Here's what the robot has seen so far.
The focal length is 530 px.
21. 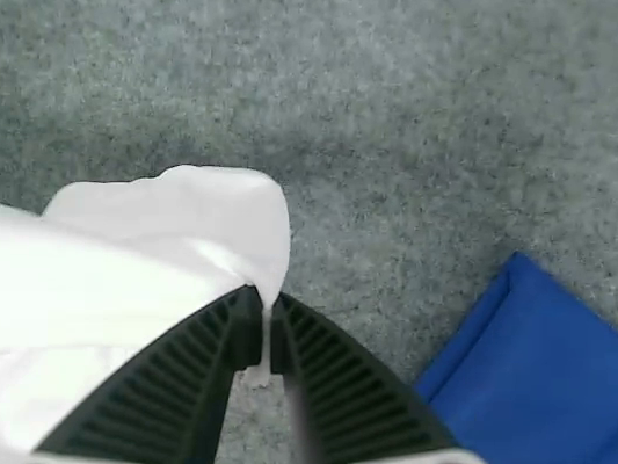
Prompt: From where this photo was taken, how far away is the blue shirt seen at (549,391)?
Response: 26.9 cm

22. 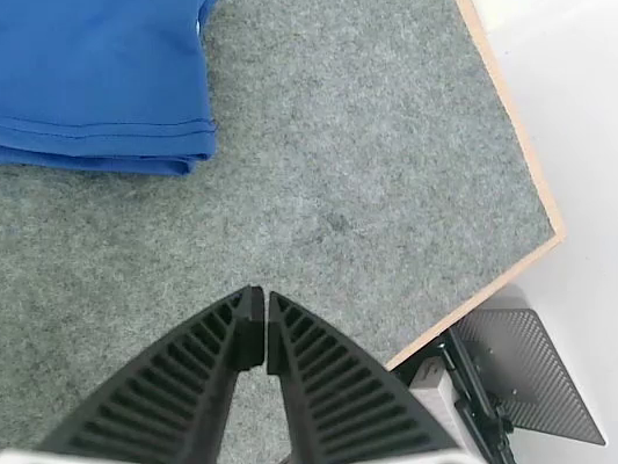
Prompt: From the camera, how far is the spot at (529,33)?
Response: 58.7 cm

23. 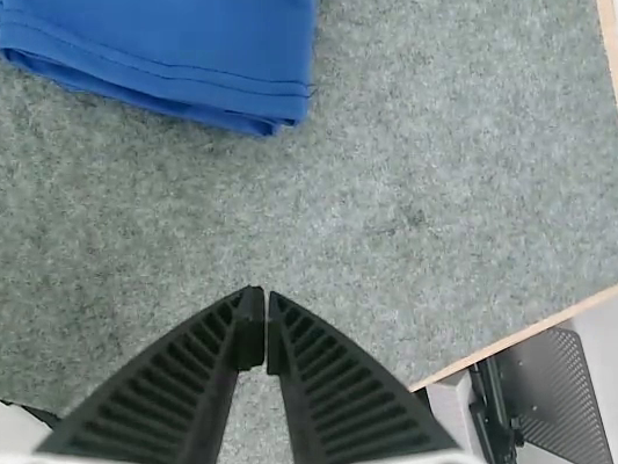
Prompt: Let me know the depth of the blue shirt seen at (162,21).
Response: 23.5 cm

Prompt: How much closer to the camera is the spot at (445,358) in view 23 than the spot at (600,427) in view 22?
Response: 48.7 cm

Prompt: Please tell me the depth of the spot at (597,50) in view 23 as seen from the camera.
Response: 38.2 cm

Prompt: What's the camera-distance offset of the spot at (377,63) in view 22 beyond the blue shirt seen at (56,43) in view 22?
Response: 12.4 cm

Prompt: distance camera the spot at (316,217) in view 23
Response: 30.3 cm

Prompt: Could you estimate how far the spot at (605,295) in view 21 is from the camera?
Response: 29.7 cm

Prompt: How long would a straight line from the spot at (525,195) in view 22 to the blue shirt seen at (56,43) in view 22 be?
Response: 35.9 cm

